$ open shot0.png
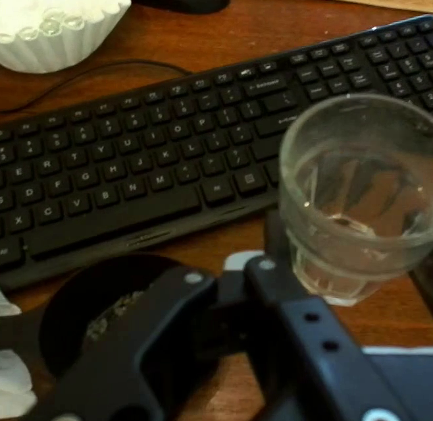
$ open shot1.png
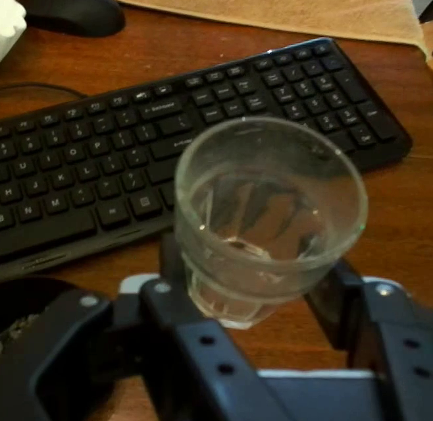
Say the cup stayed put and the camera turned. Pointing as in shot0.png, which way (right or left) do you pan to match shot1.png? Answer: Right.
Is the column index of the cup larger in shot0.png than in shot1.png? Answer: Yes.
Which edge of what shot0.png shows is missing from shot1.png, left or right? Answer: Left.
